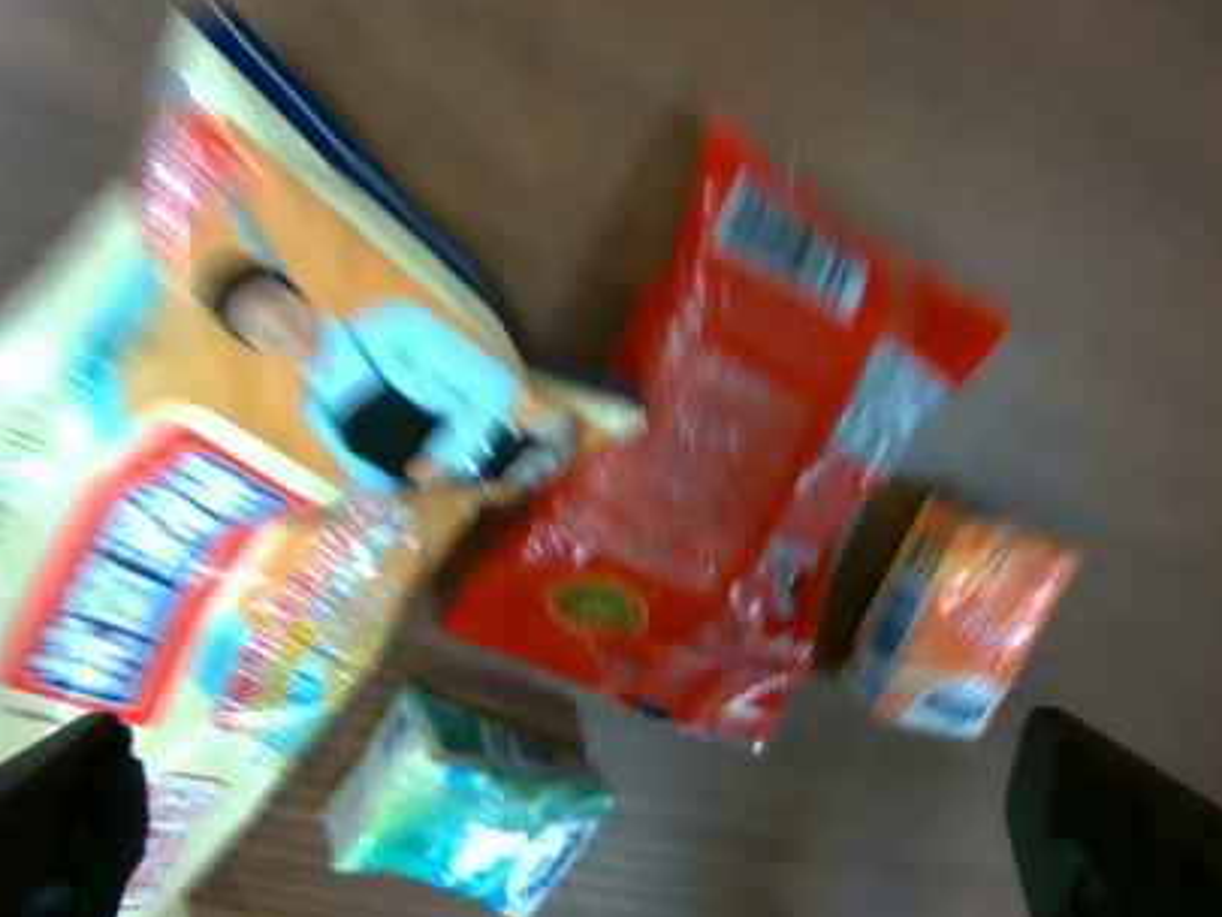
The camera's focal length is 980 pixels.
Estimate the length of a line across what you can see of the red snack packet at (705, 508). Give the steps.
Actual size ≈ 15.2 cm
Edges: (605, 694), (854, 235)
Size in the image = √((854 − 605)² + (694 − 235)²) = 522 px
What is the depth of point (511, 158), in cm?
25.6
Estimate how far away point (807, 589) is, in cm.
28.7
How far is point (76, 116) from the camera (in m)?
0.224
